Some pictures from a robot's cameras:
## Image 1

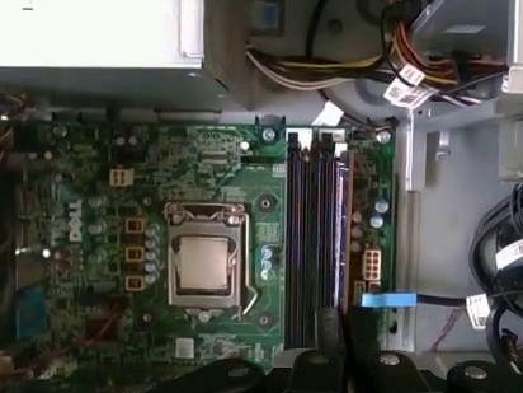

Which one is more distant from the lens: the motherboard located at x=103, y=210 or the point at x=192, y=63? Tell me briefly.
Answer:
The motherboard located at x=103, y=210 is further.
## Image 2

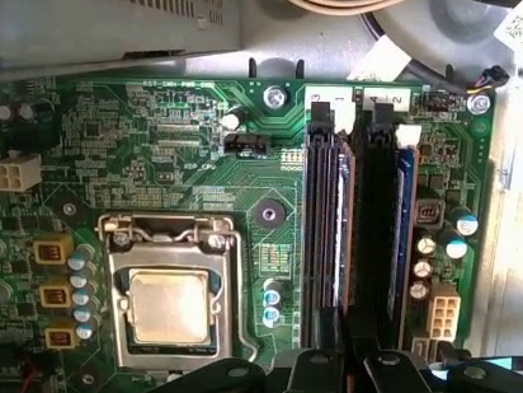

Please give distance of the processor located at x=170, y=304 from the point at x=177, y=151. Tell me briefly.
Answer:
approx 6.0 centimeters
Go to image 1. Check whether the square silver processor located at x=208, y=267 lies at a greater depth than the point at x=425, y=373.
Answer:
Yes.
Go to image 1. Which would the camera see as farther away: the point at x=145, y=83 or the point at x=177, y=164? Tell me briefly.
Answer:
The point at x=177, y=164 is further away.
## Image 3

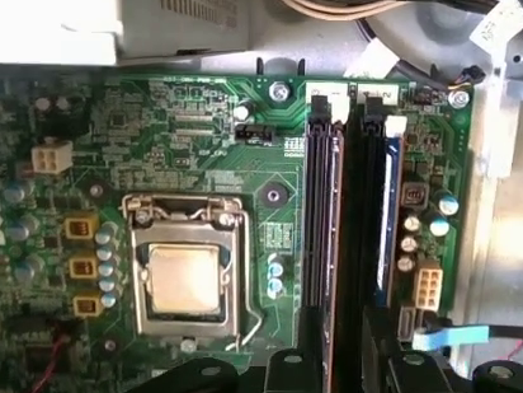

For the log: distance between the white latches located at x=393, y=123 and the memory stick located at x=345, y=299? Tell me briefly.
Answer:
I'd say 7.8 centimeters.
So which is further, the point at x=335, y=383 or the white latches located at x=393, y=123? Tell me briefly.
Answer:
The point at x=335, y=383 is farther.
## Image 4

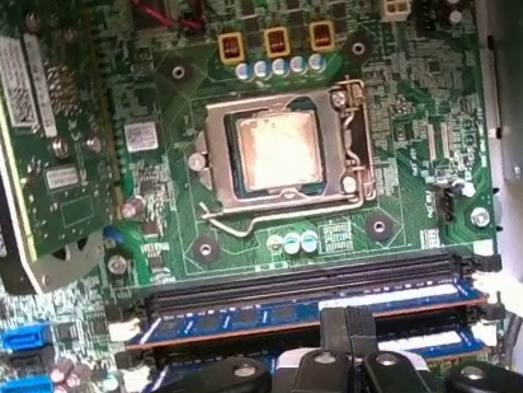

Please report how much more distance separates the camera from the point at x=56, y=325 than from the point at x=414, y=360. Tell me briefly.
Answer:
The point at x=56, y=325 is 10.5 centimeters farther back.
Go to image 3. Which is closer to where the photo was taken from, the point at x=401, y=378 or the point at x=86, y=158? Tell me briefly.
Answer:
The point at x=401, y=378, it seems.
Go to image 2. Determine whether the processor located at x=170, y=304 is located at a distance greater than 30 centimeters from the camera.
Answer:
No.
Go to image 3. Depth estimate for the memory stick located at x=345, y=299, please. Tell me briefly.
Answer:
Close to 21.2 centimeters.
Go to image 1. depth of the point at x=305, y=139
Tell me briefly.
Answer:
Around 30.8 centimeters.
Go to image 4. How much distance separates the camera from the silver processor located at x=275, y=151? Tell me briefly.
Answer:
That's 20.6 centimeters.
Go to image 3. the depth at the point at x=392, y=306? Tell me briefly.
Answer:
I'd say 21.8 centimeters.
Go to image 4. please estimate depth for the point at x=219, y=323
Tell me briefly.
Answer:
Roughly 20.1 centimeters.
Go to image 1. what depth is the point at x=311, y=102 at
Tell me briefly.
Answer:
Depth: 32.1 centimeters.
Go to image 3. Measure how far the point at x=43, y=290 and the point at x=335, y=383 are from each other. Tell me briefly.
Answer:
Around 13.8 centimeters.
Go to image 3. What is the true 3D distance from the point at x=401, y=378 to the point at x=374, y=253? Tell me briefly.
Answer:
Best guess: 9.7 centimeters.
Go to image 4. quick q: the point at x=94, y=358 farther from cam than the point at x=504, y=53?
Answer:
Yes.
